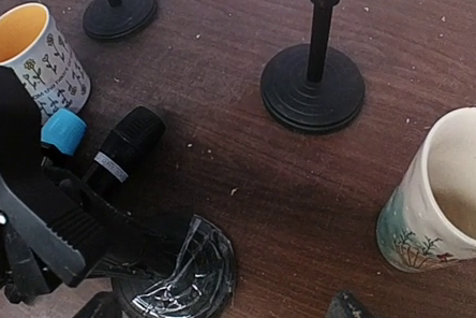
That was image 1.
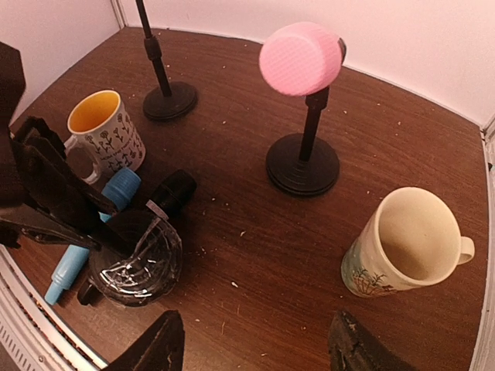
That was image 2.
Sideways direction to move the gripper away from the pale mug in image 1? Left.
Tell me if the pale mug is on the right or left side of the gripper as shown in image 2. Left.
